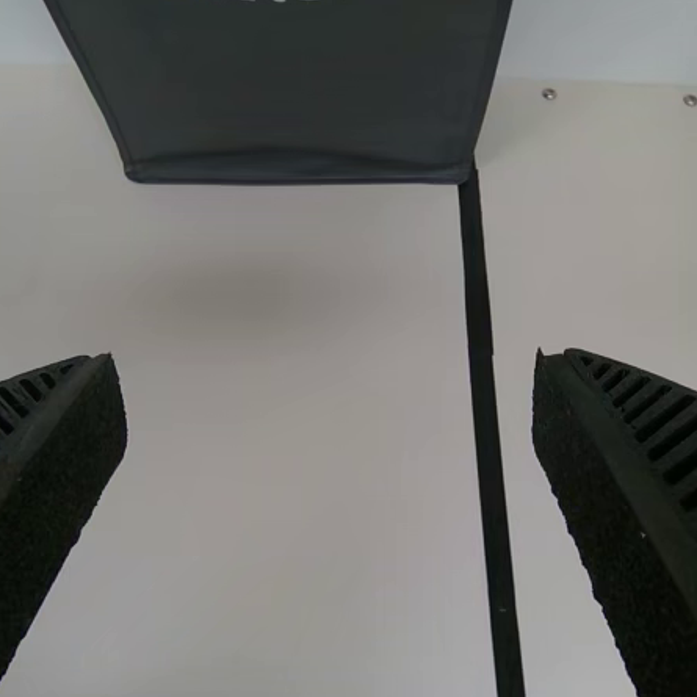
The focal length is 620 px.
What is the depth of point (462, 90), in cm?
44.7
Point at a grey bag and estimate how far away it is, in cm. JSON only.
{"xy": [234, 68], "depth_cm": 41.3}
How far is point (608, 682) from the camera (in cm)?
38.3
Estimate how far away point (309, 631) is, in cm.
38.6
